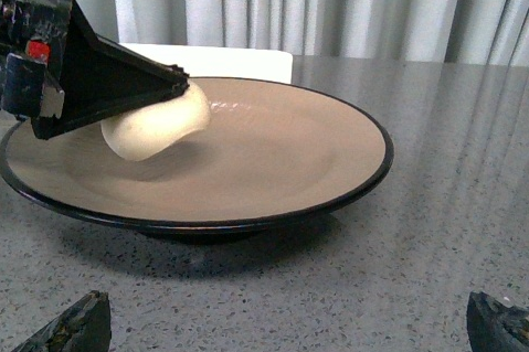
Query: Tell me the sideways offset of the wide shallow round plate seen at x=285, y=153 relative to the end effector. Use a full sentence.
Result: Seen from the wrist camera, the wide shallow round plate seen at x=285, y=153 is offset from the fingertips by 0.019 m to the right.
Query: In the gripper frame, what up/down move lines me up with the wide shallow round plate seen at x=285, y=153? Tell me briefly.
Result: It's 0.048 m down in the gripper's frame.
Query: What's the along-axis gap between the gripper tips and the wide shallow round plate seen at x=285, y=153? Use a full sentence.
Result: The along-axis distance from the fingertips to the wide shallow round plate seen at x=285, y=153 works out to 0.198 m.
